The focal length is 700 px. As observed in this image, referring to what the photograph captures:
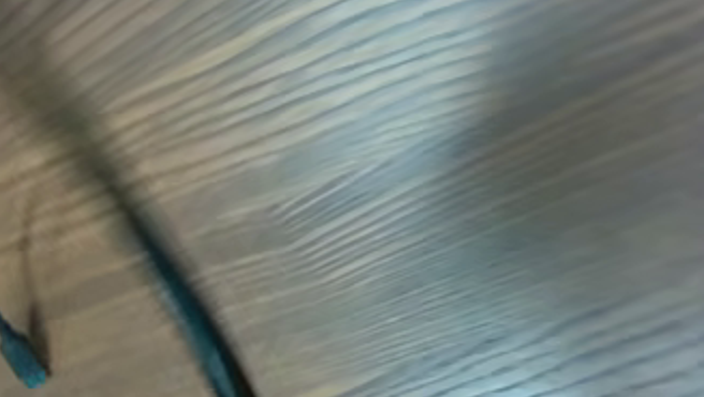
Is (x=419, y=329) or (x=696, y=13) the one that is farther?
(x=419, y=329)

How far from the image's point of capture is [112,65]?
1.010ft

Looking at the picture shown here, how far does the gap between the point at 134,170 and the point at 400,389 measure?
0.161 meters

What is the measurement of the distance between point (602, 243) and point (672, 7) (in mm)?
92

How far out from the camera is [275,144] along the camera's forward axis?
30.5 centimetres

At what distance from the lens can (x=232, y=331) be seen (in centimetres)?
33.2

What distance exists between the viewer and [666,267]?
0.953ft

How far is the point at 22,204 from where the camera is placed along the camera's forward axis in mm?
334

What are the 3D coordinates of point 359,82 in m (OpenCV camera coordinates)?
(0.002, -0.048, 0.292)

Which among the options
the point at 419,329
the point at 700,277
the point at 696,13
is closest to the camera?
the point at 696,13

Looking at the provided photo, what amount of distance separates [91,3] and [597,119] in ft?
0.717

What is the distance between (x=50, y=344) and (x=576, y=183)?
0.885 ft

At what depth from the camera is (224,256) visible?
32.2 centimetres

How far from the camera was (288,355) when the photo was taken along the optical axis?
1.082 ft

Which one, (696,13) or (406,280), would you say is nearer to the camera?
(696,13)

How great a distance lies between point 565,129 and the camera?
0.284m

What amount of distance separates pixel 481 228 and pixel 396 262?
4.0 cm

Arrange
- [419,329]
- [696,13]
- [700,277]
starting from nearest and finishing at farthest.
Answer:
[696,13]
[700,277]
[419,329]

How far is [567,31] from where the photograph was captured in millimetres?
274

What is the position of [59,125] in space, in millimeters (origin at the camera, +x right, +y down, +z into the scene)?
(-139, -35, 320)

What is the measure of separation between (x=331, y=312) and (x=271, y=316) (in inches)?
1.15

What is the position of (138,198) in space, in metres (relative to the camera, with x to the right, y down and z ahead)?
(-0.101, 0.000, 0.322)
